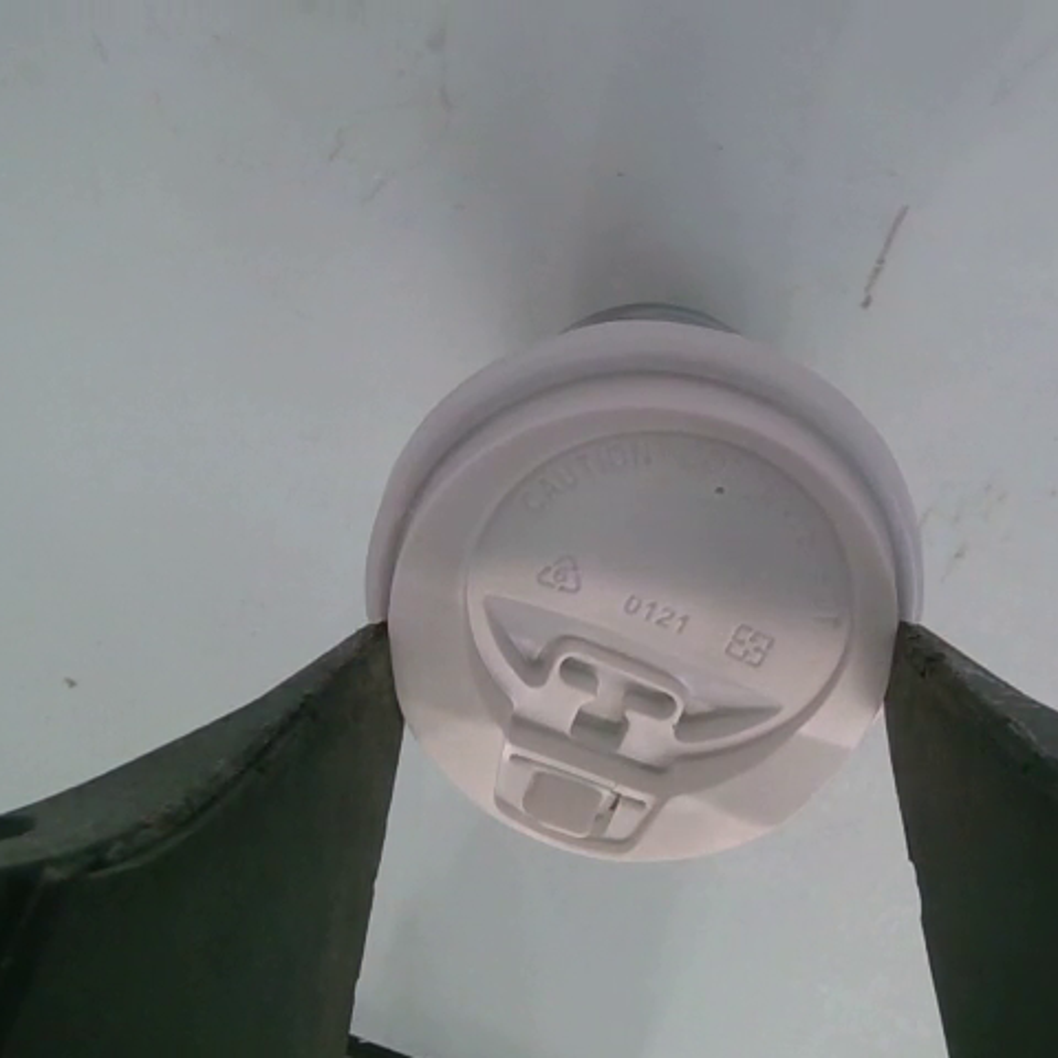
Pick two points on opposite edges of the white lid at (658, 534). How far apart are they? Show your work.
Real size ≈ 8.6 cm
Edge pixels: (539, 836), (737, 336)
Apparent size = √((737 − 539)² + (836 − 336)²) = 538 px
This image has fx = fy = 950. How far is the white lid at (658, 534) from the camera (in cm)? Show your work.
Distance = focal length × real size / apparent size = 950 × 8.6 / 538 = 15.2 cm
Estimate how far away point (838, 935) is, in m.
0.303
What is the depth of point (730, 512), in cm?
13.7
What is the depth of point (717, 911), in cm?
30.5
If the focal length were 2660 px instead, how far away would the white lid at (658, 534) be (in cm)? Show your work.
Distance = focal length × real size / apparent size = 2660 × 8.6 / 538 = 42.5 cm
